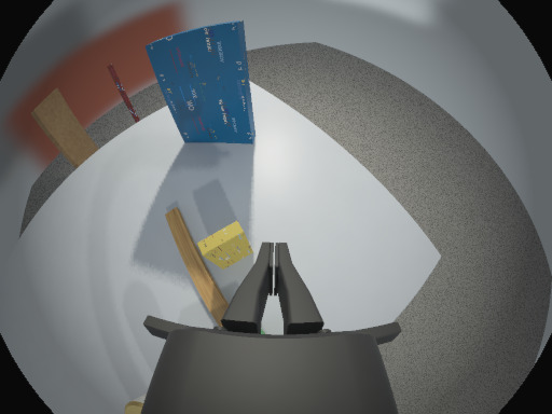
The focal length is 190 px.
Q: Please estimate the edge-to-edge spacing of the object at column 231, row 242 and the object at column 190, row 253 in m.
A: Approximately 0.020 metres.
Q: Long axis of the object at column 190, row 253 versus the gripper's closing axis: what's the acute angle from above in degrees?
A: Approximately 53 degrees.
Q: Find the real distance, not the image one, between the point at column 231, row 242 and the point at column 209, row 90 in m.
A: Approximately 0.258 metres.
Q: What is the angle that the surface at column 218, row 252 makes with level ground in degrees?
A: Approximately 89 degrees.
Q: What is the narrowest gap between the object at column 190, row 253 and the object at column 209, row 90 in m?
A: Approximately 0.172 metres.
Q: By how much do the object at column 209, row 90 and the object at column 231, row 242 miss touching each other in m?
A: Approximately 0.212 metres.
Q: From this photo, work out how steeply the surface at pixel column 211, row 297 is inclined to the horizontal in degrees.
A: Approximately 1 degree.
